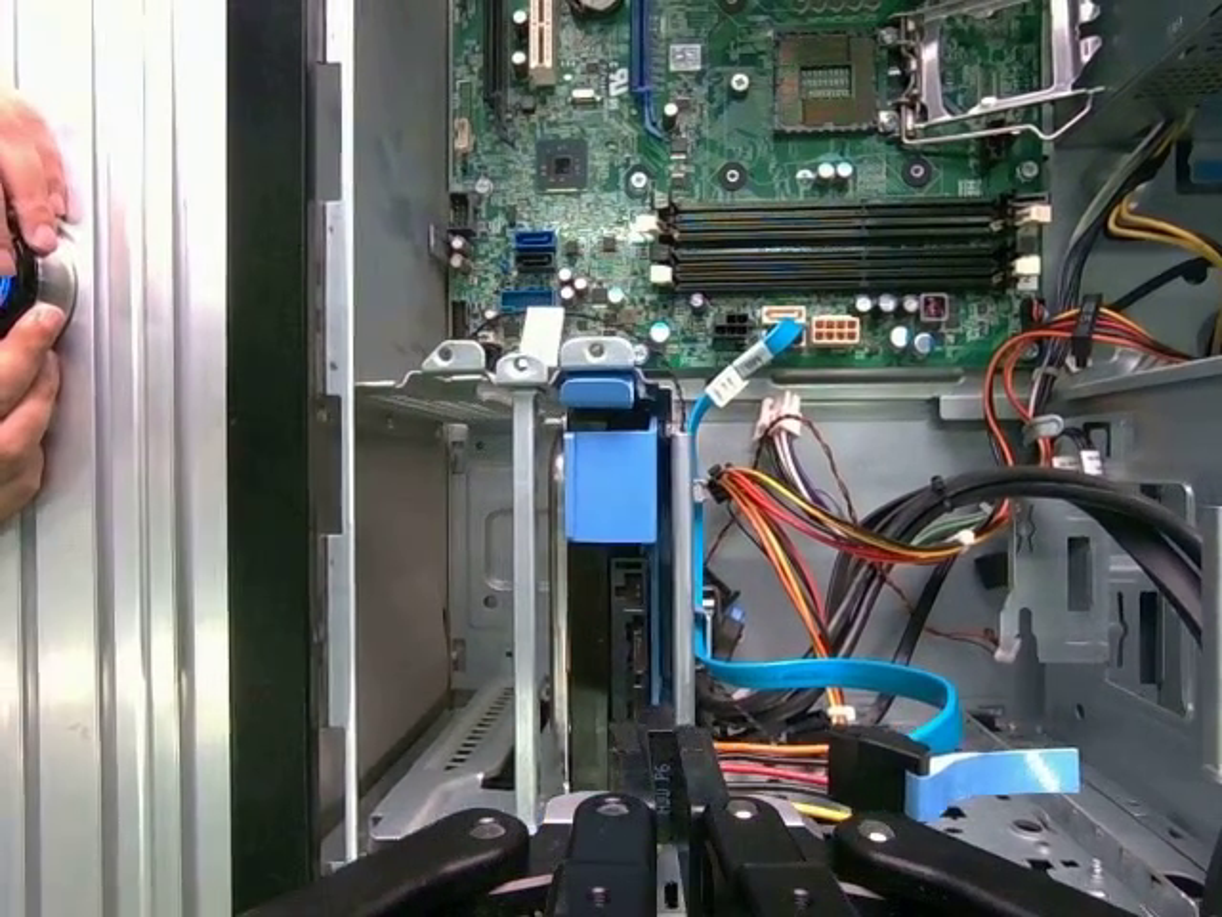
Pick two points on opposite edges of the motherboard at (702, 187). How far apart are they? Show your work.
Physical size: about 24.7 cm
Edges: (453, 187), (1043, 187)
Size in pixels = 1043 - 453 = 590 px
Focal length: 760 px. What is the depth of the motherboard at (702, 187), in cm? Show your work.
Depth = focal length * physical size / size in pixels = 760 * 24.7 / 590 = 31.8 cm
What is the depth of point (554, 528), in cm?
18.9
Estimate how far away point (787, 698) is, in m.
0.264
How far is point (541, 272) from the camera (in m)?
0.323
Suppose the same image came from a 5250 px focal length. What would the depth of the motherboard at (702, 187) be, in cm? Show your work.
Depth = focal length * physical size / size in pixels = 5250 * 24.7 / 590 = 219.8 cm
